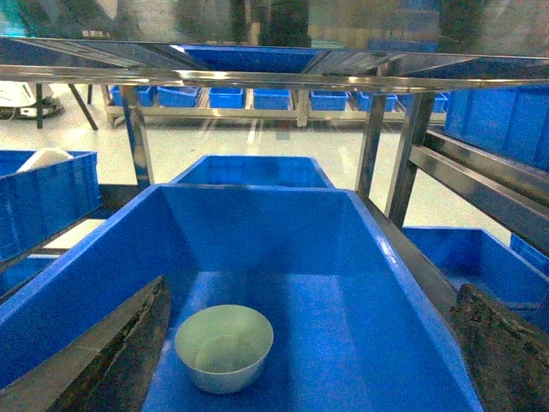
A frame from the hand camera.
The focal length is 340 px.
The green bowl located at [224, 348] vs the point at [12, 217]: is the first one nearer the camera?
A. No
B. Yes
B. Yes
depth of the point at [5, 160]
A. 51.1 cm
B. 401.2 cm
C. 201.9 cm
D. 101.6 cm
D. 101.6 cm
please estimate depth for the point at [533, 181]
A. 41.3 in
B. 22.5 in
B. 22.5 in
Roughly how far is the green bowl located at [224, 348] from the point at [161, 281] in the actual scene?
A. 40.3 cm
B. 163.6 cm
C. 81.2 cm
A. 40.3 cm
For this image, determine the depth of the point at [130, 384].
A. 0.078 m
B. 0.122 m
A. 0.078 m
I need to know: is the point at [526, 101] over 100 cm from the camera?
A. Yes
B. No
B. No
